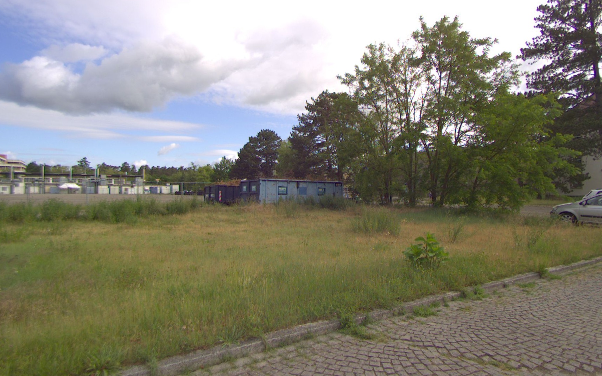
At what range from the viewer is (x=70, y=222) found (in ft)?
40.5

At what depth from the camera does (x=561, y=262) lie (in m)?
7.47

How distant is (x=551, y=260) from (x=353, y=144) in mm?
11999

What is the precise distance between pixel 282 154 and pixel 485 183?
5966 cm

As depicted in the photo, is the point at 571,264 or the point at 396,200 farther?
the point at 396,200

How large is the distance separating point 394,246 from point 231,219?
777 centimetres

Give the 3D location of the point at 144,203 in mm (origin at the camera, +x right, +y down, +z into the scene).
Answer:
(-7029, 667, 15357)

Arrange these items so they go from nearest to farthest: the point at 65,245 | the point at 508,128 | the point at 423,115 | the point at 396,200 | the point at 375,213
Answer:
the point at 65,245 → the point at 375,213 → the point at 508,128 → the point at 423,115 → the point at 396,200

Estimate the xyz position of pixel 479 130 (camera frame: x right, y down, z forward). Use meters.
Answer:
(8.02, -2.48, 15.85)

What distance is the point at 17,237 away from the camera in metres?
9.11

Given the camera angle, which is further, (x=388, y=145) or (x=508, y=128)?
(x=388, y=145)

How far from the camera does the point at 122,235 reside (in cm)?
962

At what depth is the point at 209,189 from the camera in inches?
1048

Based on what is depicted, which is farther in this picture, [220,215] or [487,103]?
[487,103]

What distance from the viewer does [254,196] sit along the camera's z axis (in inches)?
723

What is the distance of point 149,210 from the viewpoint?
15.1 meters

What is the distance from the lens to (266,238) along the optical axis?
9.54 m

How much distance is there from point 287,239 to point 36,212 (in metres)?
10.3

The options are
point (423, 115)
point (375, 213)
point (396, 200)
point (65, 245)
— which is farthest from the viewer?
point (396, 200)

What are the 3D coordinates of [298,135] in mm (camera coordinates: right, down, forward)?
(-481, -8340, 57375)

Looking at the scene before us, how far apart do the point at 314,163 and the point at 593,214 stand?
140ft

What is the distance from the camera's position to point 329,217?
15.5m

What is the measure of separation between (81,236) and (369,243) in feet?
24.0
